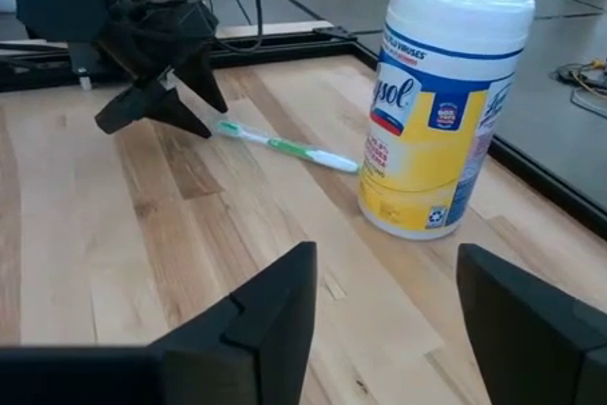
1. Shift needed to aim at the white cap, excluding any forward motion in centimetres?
right by 6.4 cm / up by 6.3 cm
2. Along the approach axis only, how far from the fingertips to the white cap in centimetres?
approx. 21.1 cm
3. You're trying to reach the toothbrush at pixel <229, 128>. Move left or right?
left
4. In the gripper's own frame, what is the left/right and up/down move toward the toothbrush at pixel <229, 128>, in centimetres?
left by 14.8 cm / down by 6.0 cm
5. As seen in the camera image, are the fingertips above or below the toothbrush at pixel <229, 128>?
below
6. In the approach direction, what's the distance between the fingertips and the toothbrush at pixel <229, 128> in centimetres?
approx. 40.3 cm
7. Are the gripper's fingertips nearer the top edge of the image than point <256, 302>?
yes
